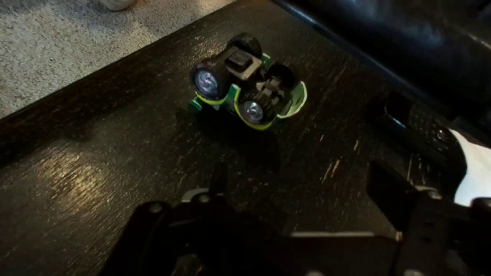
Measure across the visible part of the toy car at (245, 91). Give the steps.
True size ~ 6.8 cm
Opposite edges: (208, 58), (277, 120)
Apparent size = sqrt((277 - 208)**2 + (120 - 58)**2) = 93 px
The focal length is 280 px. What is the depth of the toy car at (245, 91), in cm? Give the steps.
Depth = focal length * true size / apparent size = 280 * 6.8 / 93 = 20.5 cm
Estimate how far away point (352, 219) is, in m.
0.219
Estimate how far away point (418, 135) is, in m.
0.291
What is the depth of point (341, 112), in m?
0.290
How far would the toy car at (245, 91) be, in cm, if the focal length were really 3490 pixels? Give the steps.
Depth = focal length * true size / apparent size = 3490 * 6.8 / 93 = 255.2 cm
